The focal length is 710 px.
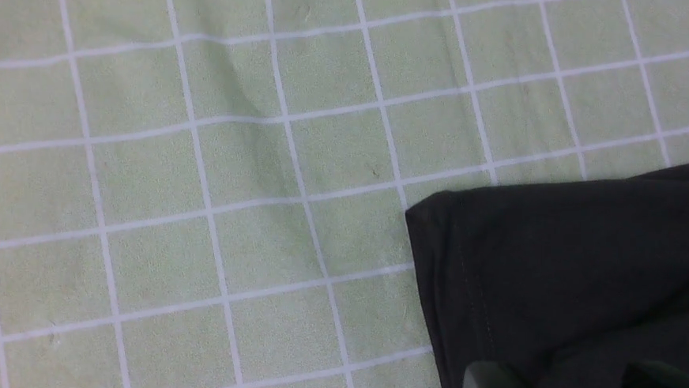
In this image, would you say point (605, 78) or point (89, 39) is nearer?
point (89, 39)

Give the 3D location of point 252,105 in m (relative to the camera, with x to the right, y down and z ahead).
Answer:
(-0.043, -0.041, 0.331)

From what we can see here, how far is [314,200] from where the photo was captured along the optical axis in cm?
32.9

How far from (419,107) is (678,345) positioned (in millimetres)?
162

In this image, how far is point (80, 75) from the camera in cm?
31.4

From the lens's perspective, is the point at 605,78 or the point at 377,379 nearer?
the point at 377,379

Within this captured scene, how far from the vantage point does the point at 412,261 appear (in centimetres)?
33.5

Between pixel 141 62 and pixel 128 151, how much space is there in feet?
0.137

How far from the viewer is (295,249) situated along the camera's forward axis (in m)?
0.322

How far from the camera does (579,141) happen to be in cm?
36.7

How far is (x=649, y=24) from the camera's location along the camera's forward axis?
1.280ft

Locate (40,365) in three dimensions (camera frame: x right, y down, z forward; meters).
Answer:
(-0.127, 0.071, 0.287)

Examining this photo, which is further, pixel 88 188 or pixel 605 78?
pixel 605 78

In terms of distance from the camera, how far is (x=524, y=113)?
0.363 meters

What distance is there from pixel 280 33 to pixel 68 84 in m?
0.099

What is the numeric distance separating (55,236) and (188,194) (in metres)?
0.059

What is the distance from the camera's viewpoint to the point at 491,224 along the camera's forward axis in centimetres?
33.6

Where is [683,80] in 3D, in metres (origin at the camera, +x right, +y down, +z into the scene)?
(0.175, -0.058, 0.388)

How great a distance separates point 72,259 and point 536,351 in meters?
0.212

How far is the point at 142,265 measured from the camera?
30.5 centimetres

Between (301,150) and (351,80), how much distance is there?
0.139ft
